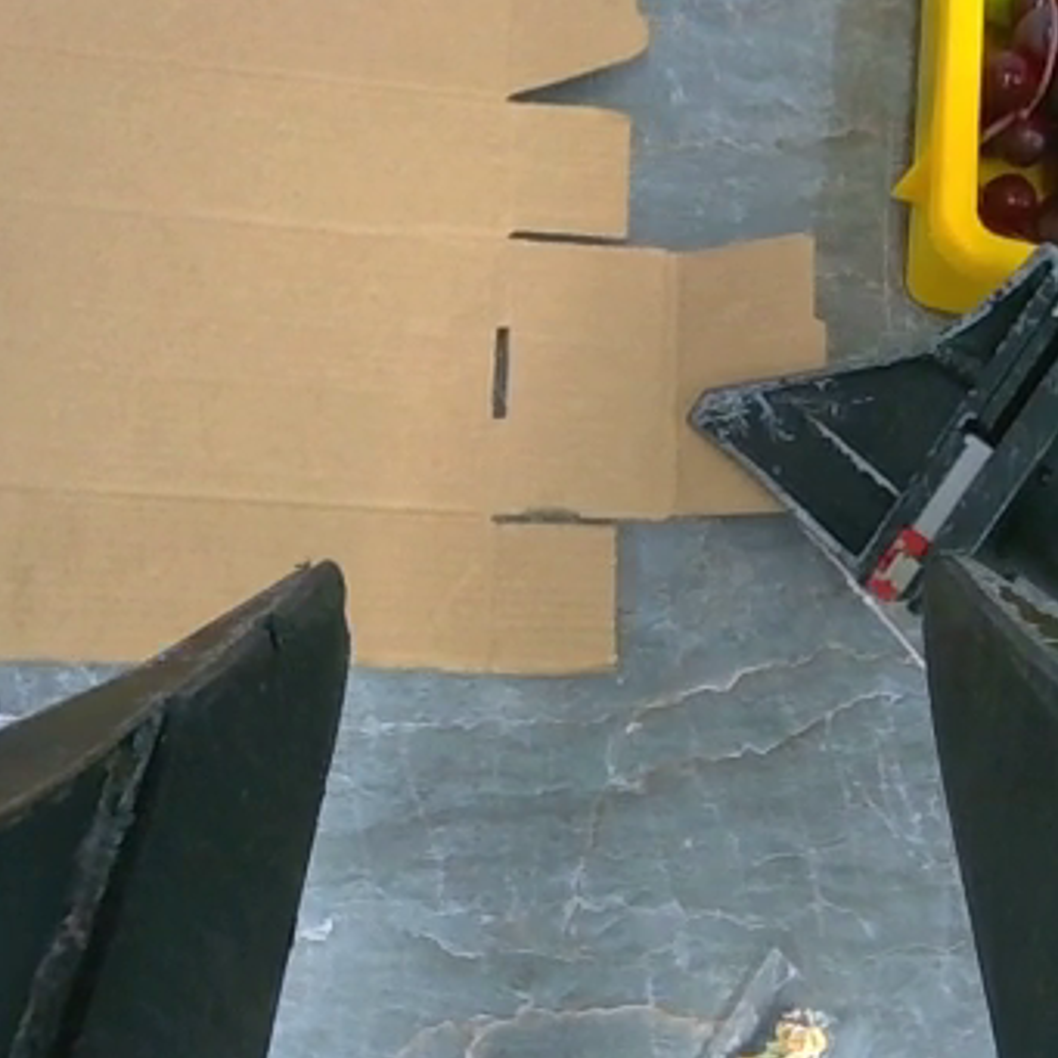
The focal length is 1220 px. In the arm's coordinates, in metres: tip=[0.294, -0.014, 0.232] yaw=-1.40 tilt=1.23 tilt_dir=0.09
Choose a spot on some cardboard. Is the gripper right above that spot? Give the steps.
Cardboard: at (206, 283)
Going straight down, the gripper lands at: (473, 764)
Gap right in the picture ≈ -0.089 m
Gap up in the picture ≈ 0.142 m
Picture right, in the arm's axes = (cos(yaw), sin(yaw)) = (cos(-1.40), sin(-1.40)) = (0.170, -0.985)
Picture up, in the arm's axes = (-sin(yaw), cos(yaw)) = (0.985, 0.170)
Move = gap right · picture right + gap up · picture up = -0.089 · (0.170, -0.985) + 0.142 · (0.985, 0.170) = (0.125, 0.112) m
New position = tip + move = (0.294, -0.014) + (0.125, 0.112) = (0.419, 0.098) m
Length of the move = √(0.125² + 0.112²) = 0.168 m
Lined up (within 0.02 m)? 0.168 ≥ 0.02, so no
